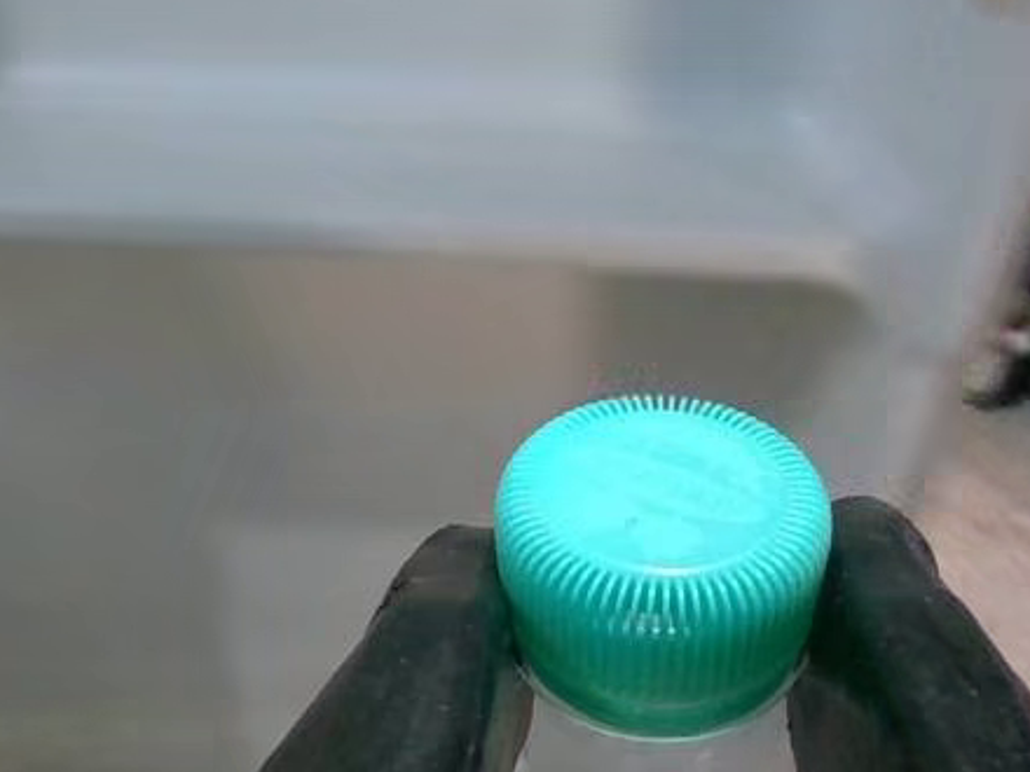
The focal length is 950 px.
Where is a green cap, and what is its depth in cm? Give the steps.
Position in the image: (663, 525)
Endpoints: (499, 567), (822, 567)
Size in the image = 822 - 499 = 323 px
True size: about 2.8 cm
Distance = focal length * true size / size in the image = 950 * 2.8 / 323 = 8.2 cm
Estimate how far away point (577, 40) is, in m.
0.223
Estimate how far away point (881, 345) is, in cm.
21.8
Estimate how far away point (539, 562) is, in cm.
8.1
